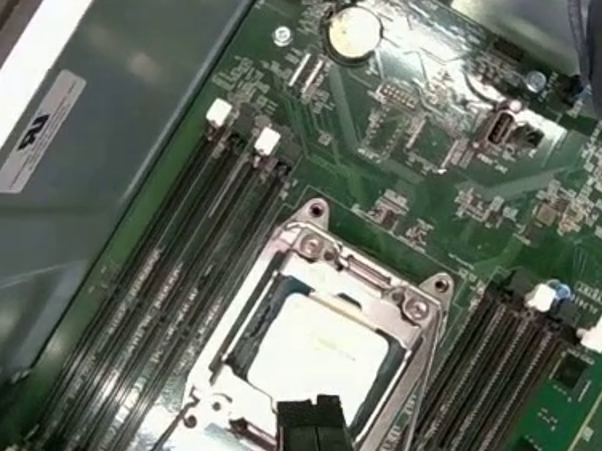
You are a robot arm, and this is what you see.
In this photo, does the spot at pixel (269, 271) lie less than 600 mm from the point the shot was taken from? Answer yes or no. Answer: Yes.
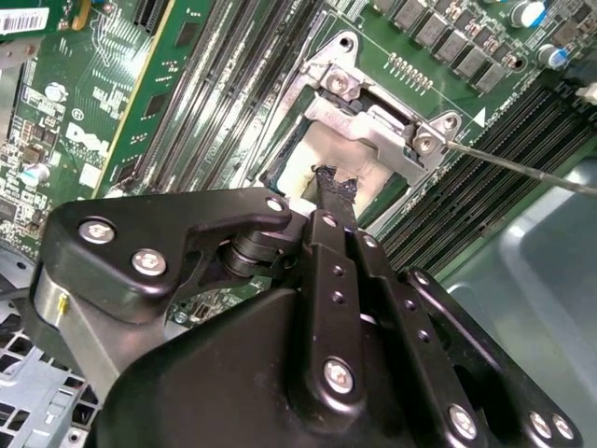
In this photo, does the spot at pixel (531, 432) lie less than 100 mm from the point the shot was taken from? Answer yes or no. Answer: Yes.
